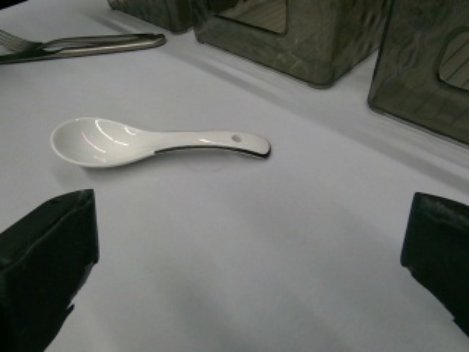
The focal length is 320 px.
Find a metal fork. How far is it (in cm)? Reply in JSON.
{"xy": [16, 44], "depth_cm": 35.9}
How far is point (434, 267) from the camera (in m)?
0.07
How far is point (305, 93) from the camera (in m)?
0.22
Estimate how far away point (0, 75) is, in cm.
32.1
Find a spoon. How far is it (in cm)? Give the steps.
Location: (94, 143)
Opposite edges: (52, 142), (267, 142)
Size in pixels = 267 - 52 = 215 px
Actual size ~ 13.2 cm
Depth = focal length * actual size / size in pixels = 320 * 13.2 / 215 = 19.6 cm
